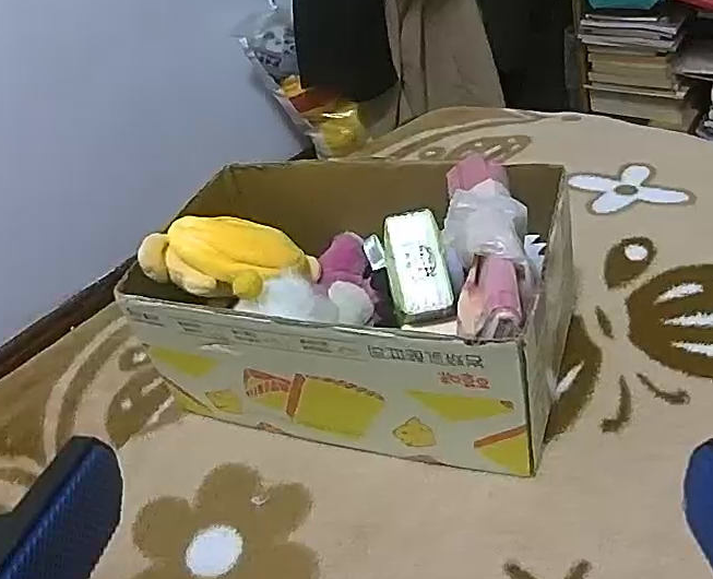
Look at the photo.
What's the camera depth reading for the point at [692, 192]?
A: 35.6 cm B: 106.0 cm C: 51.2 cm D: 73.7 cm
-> C
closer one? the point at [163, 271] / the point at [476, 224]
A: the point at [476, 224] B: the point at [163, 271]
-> A
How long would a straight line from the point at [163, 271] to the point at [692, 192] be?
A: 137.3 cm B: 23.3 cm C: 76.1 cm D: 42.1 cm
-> D
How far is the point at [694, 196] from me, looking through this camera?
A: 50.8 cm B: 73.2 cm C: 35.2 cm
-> A
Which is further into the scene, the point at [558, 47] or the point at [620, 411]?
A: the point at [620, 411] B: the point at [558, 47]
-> B
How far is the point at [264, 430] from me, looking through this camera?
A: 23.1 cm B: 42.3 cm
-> B
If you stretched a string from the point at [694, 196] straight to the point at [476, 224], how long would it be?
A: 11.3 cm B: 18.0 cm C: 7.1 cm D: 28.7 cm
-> D
